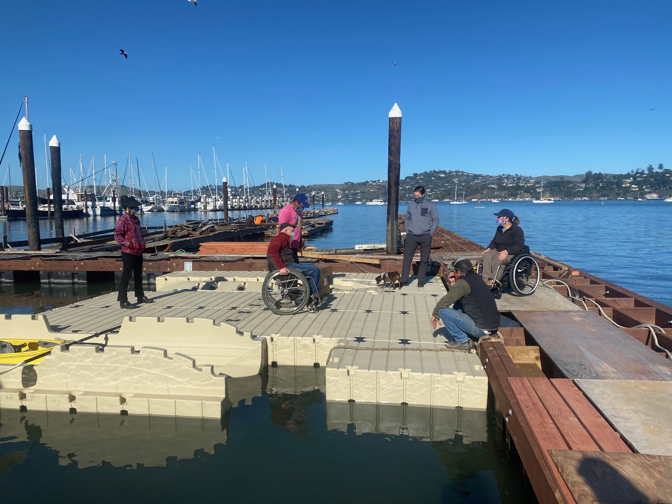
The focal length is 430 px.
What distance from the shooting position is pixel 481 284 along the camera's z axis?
4883 millimetres

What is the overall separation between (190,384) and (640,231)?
158 feet

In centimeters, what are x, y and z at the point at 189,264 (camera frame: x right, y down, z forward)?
(-394, 34, 1149)

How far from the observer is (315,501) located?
3.22 m

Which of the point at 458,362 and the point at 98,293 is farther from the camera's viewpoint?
the point at 98,293

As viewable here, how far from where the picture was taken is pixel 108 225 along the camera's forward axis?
2291 inches

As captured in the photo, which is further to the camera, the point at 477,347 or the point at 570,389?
the point at 477,347

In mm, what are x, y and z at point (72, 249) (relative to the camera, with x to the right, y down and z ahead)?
(-9764, -105, 15789)

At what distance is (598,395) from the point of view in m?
3.44

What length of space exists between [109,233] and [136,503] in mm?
28055

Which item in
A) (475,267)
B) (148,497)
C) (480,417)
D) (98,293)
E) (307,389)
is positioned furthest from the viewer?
(98,293)

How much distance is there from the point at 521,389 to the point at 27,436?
4.67 metres

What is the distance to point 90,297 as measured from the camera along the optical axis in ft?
41.4

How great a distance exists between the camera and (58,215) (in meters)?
21.3

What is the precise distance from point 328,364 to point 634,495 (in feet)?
9.42

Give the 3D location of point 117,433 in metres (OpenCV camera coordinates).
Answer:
(-2.16, 1.79, 4.23)

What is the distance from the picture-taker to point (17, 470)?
364cm

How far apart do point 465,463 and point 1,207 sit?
8259 centimetres

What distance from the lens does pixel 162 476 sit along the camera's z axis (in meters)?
3.56

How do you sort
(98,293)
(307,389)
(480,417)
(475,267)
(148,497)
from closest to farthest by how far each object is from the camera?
1. (148,497)
2. (480,417)
3. (307,389)
4. (475,267)
5. (98,293)

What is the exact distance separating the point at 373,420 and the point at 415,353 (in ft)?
3.24

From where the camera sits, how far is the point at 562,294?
7.67 meters

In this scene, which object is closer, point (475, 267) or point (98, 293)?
point (475, 267)
